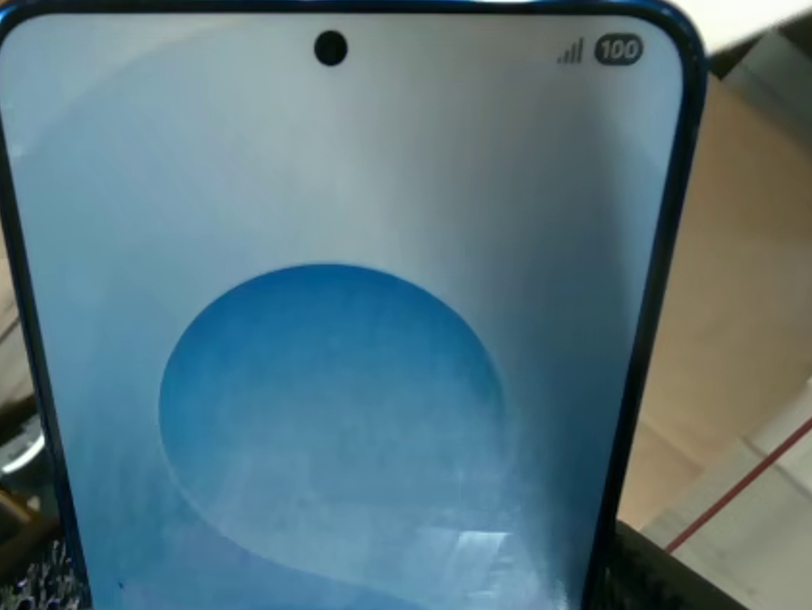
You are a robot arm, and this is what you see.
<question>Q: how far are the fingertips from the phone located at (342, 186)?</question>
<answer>2.2 in</answer>
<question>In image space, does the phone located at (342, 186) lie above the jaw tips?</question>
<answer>yes</answer>
